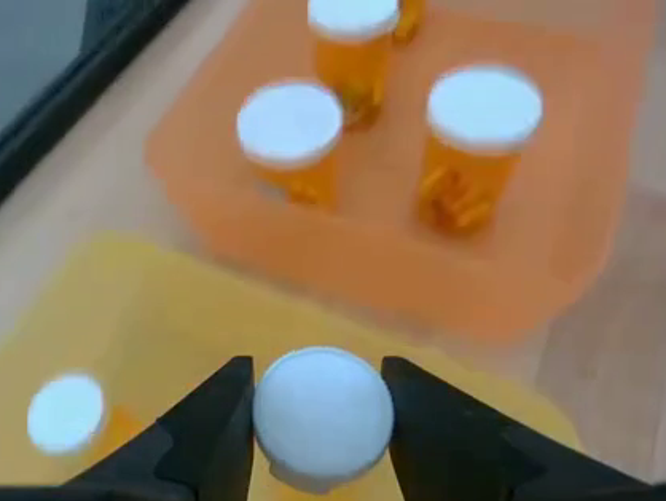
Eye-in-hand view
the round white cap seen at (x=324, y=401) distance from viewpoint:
9 cm
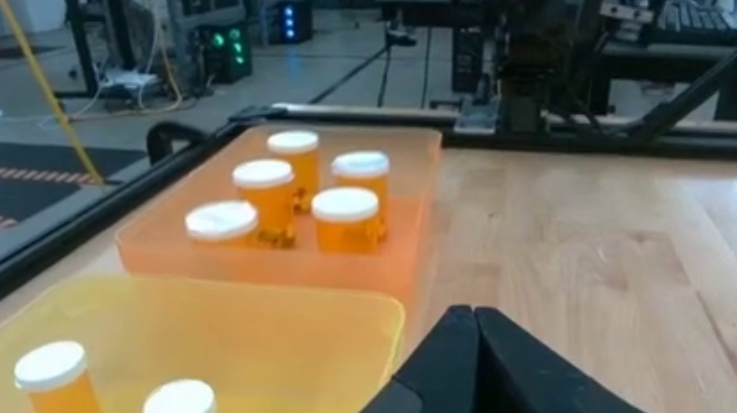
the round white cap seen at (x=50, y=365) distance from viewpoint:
25 cm
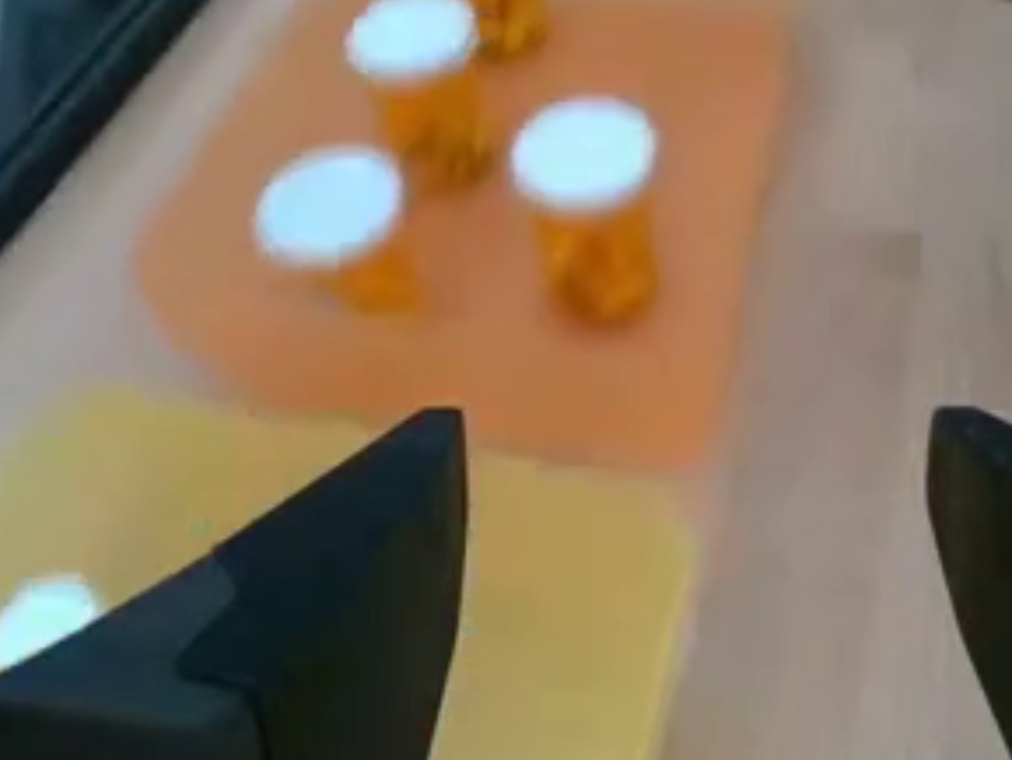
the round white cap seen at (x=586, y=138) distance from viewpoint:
36 cm
